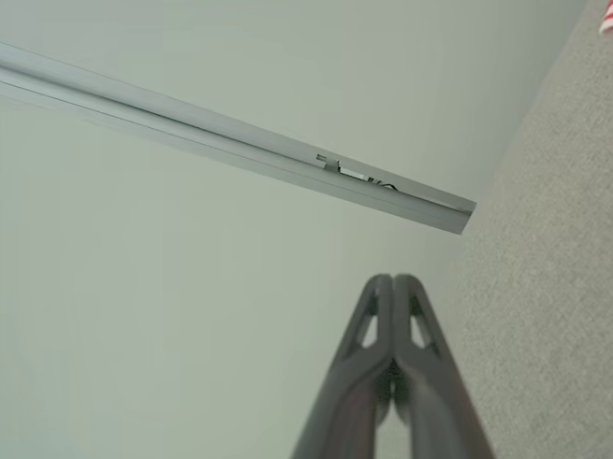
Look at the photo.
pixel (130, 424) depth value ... 1028 millimeters
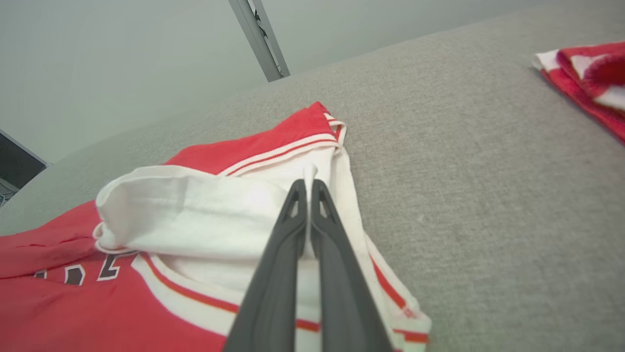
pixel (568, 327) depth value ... 80 millimeters
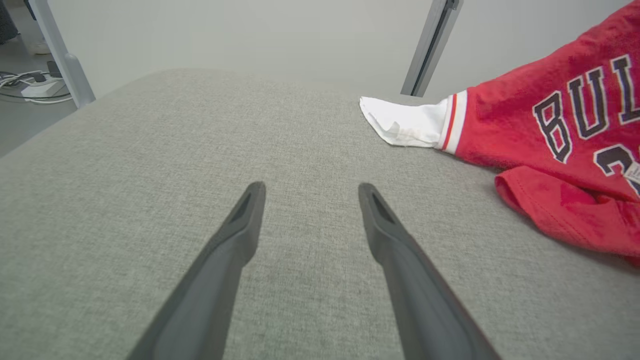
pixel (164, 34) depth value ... 641 millimeters
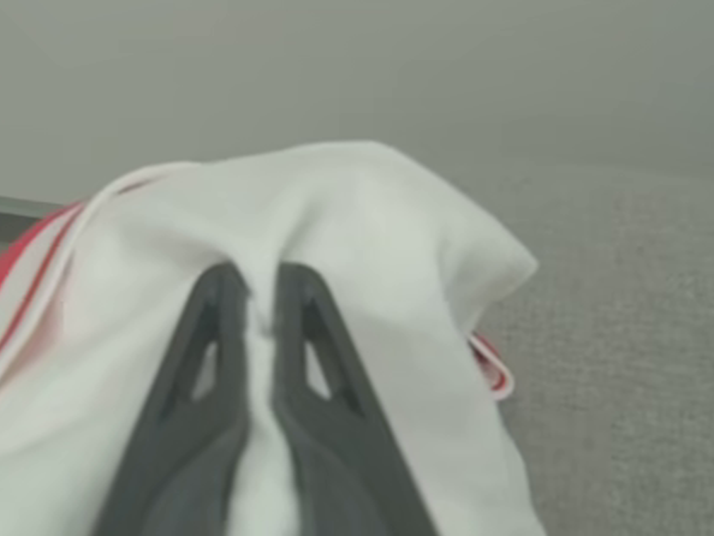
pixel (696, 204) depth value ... 345 millimeters
